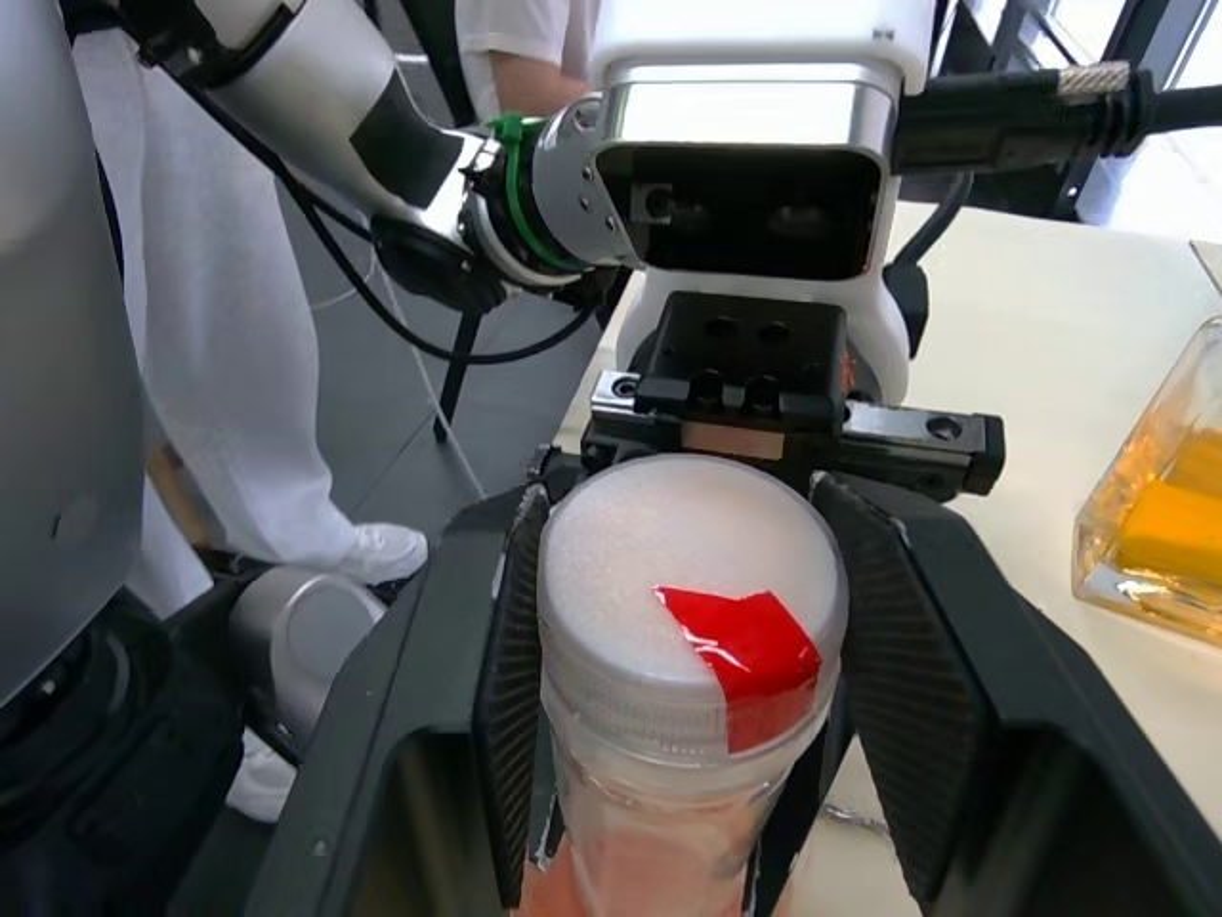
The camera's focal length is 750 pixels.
Set the gripper width for the white cap: how wide is it (m)?
Answer: 0.034
What depth would a depth sensor at the camera report for the white cap (m)?
Answer: 0.092
